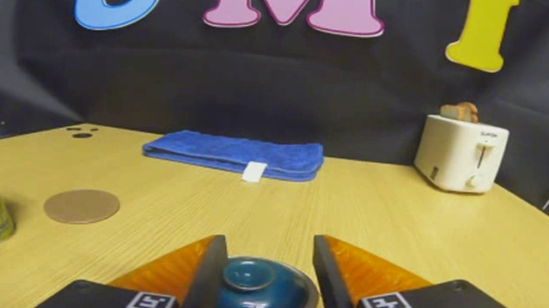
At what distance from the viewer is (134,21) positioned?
1.511ft

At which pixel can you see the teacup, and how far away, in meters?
(261, 298), 0.119 meters

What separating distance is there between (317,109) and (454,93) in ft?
1.102

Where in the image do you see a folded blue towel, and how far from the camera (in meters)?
(234,154), 0.490 meters

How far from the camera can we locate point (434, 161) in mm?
456

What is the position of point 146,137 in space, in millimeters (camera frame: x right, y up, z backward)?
(-306, 44, -569)

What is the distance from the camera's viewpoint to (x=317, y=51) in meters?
0.480

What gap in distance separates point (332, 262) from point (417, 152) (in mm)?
552

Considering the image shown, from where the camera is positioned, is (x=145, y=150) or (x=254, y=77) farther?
(x=254, y=77)

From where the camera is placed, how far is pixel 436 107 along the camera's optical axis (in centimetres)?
49.9

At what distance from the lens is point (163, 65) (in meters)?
0.523

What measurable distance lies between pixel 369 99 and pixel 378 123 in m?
0.069

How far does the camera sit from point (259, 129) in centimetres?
58.6

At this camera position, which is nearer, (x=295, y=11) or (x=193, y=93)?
(x=295, y=11)

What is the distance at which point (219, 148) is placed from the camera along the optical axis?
516mm

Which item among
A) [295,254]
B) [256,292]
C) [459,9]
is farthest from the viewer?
[459,9]

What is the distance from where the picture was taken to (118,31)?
0.473m

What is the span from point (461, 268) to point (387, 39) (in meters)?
0.480

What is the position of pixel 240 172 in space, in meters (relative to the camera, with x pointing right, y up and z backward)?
(-0.059, -0.035, -0.446)

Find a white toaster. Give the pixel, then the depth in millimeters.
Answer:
[462,152], 371 millimeters
